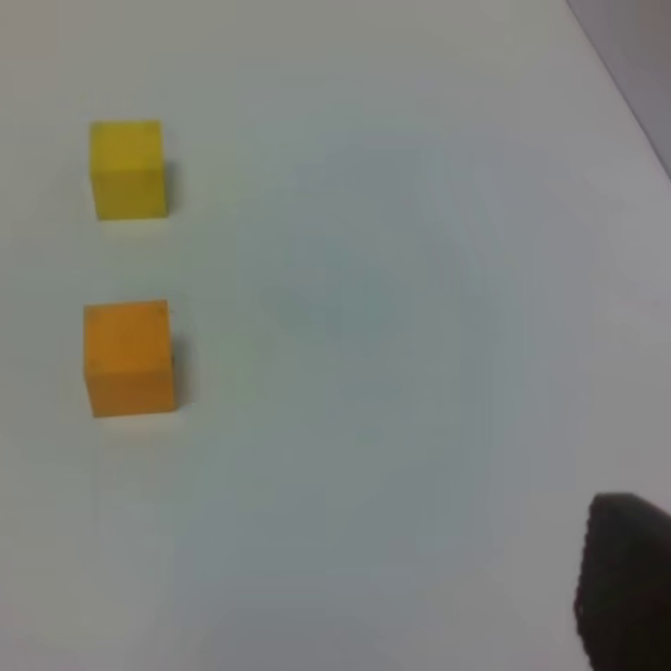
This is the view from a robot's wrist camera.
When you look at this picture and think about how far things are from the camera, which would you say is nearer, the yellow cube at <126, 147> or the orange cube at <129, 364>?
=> That's the orange cube.
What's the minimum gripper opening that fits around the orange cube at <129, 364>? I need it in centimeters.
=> I'd estimate 3.9 centimeters.
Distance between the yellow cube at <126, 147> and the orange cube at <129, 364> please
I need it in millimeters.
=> Around 146 millimeters, point to point.
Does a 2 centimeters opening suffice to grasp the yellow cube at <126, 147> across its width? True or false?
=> false
